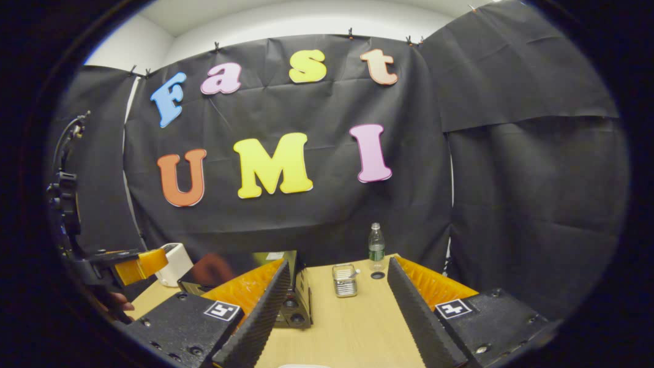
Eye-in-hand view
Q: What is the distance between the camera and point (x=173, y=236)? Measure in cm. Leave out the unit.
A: 71.4
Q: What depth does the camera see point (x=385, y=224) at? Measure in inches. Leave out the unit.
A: 35.2
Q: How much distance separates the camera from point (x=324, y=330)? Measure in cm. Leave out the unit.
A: 38.3
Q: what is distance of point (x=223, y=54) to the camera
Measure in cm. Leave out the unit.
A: 75.0
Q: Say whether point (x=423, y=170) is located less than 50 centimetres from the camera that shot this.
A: no
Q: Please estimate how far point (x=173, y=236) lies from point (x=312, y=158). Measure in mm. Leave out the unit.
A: 839
